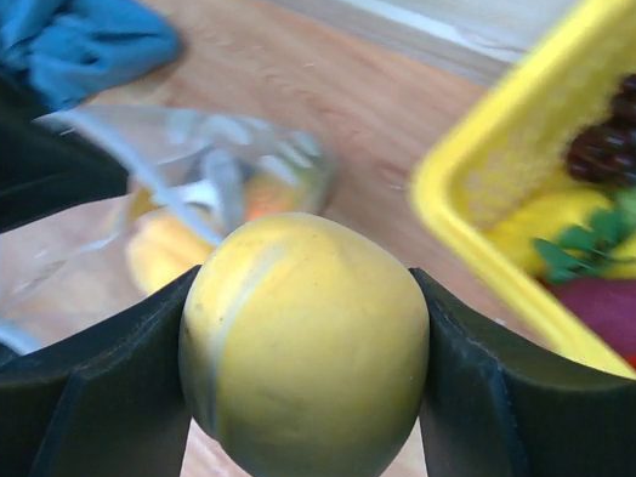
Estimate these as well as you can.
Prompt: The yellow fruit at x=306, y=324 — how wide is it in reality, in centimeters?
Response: 5.9 cm

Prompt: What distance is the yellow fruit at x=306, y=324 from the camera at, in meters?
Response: 0.096 m

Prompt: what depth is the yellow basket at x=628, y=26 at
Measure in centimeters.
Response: 23.4 cm

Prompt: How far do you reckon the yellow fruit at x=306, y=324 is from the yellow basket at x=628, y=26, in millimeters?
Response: 238 mm

